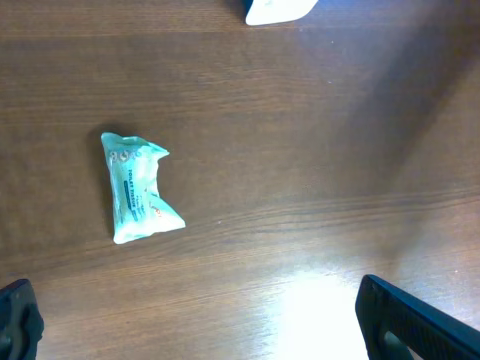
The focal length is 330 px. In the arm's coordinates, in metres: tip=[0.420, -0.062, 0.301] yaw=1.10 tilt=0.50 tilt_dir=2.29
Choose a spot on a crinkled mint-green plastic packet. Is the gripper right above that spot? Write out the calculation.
Crinkled mint-green plastic packet: pixel (145, 216)
Spot straight below the gripper: (149, 212)
Error right in the image ≈ -0.004 m
Error up in the image ≈ -0.005 m
Image right, in the arm's axes = (cos(yaw), sin(yaw)) = (cos(1.10), sin(1.10)) = (0.454, 0.891)
Image up, in the arm's axes = (-sin(yaw), cos(yaw)) = (-0.891, 0.454)
Move = error right × image right + error up × image up = -0.004 × (0.454, 0.891) + (-0.005) × (-0.891, 0.454) = (0.003, -0.006) m
New position = tip + move = (0.420, -0.062) + (0.003, -0.006) = (0.423, -0.068) m
Distance to move = √(0.003² + (-0.006)²) = 0.007 m
Lined up (within 0.02 m)? 0.007 < 0.02, so yes
